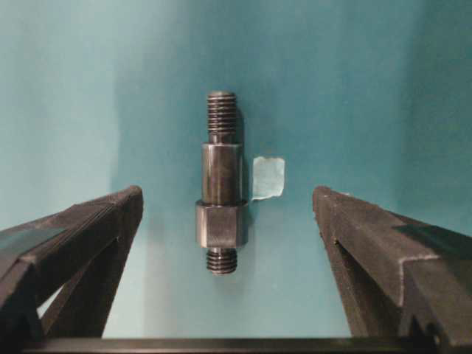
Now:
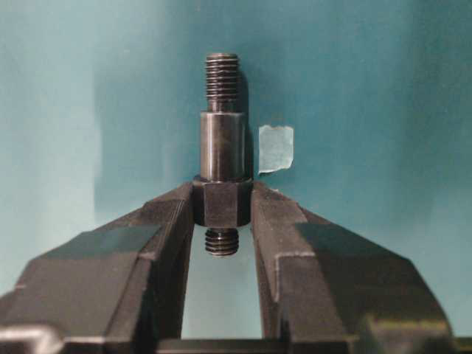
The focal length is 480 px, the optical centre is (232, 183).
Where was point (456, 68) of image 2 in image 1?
[431, 110]
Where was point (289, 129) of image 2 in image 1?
[281, 160]
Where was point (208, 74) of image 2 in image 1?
[209, 110]
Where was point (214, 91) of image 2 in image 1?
[215, 125]
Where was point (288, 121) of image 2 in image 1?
[280, 153]
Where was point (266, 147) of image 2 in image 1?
[260, 177]
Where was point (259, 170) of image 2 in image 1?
[253, 197]
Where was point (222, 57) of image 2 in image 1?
[222, 95]
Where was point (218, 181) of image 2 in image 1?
[219, 205]
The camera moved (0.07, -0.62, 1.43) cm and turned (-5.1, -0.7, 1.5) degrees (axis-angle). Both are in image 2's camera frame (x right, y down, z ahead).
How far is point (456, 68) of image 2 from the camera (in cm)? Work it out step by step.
In image 1: (431, 110)
Lens distortion: small
With the camera's turn undone = (431, 110) rotated by (5.1, 0.7, -1.5) degrees = (439, 60)
Disparity in x = 439 - 456 = -17 px
Pixels from centre = 439 - 232 = 207 px
Depth = (focal length × move right - pixels from centre × move ahead) / disparity = (480 × 0.07 - 207 × 1.43) / (-17) = (33.6 - 296.01) / (-17) = -262.41 / (-17) = 15.4 cm
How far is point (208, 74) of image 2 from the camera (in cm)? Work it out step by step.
In image 1: (209, 110)
Lens distortion: small
With the camera's turn undone = (209, 110) rotated by (5.1, 0.7, -1.5) degrees = (212, 66)
Disparity in y = 66 - 74 = -8 px, too small to triangulate
Depth by eye ≈ 16.0 cm
